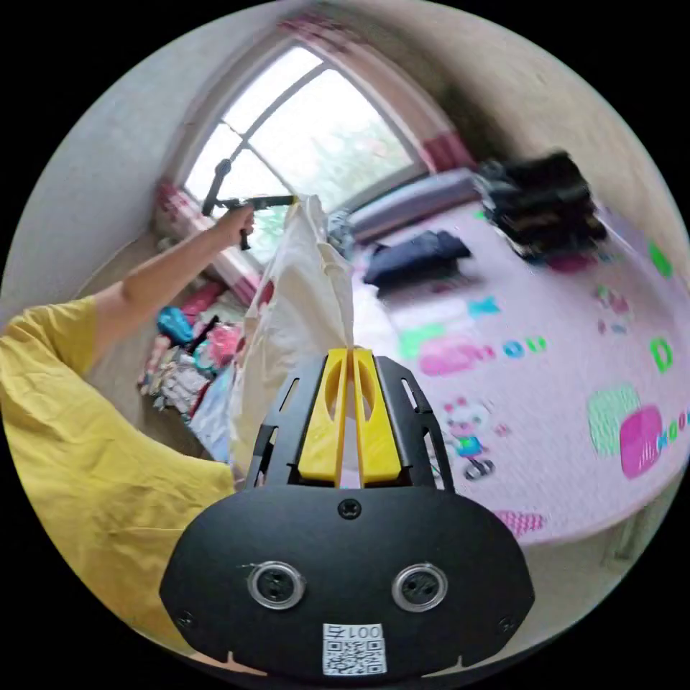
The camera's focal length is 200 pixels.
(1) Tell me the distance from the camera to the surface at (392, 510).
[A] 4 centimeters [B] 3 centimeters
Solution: A
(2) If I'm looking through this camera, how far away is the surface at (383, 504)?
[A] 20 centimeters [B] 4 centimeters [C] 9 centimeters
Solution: B
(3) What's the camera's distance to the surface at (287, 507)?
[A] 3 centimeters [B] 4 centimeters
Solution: B
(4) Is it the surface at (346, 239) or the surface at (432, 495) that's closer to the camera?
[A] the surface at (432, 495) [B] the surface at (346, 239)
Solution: A
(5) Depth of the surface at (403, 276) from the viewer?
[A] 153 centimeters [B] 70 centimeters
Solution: B
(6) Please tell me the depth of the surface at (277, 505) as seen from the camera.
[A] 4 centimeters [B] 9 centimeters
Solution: A
